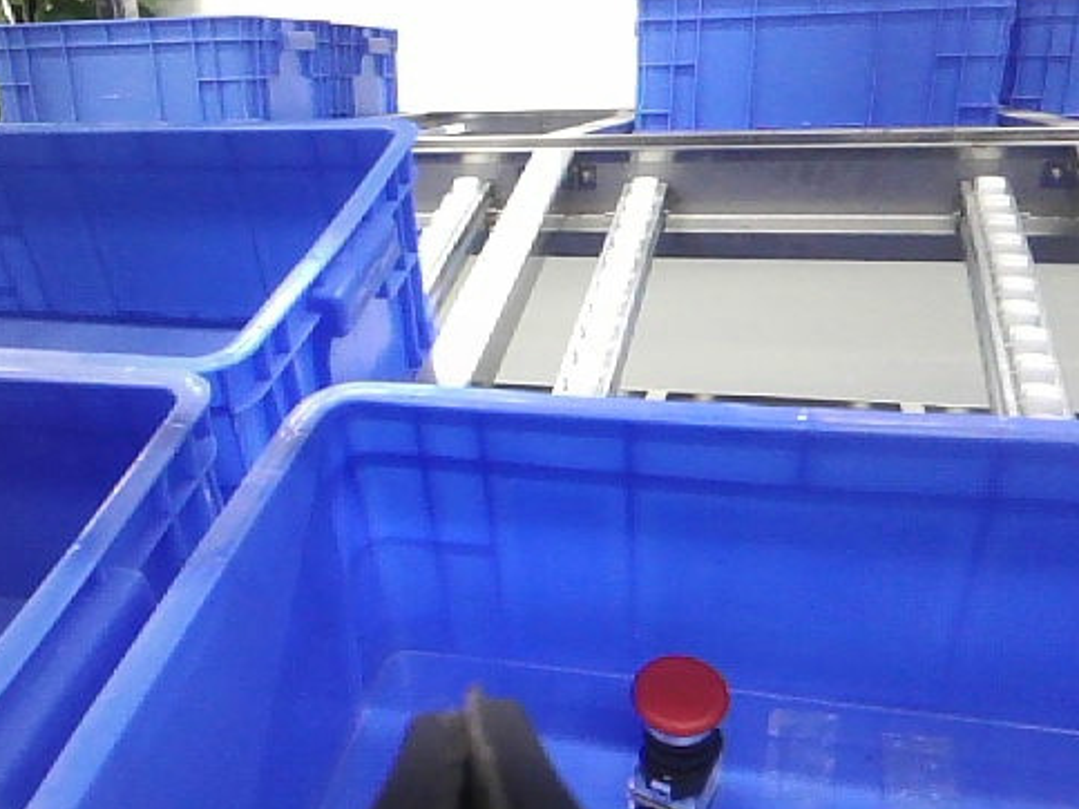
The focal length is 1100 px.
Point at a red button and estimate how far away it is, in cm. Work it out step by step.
Location: (680, 691)
Edges: (633, 696), (729, 696)
Apparent size = 729 − 633 = 96 px
Actual size ≈ 3.8 cm
Distance = focal length × actual size / apparent size = 1100 × 3.8 / 96 = 43.5 cm
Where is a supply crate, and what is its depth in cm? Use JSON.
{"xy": [896, 54], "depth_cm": 130.8}
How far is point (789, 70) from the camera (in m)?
1.347
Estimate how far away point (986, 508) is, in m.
0.435
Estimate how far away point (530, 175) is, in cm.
104.6
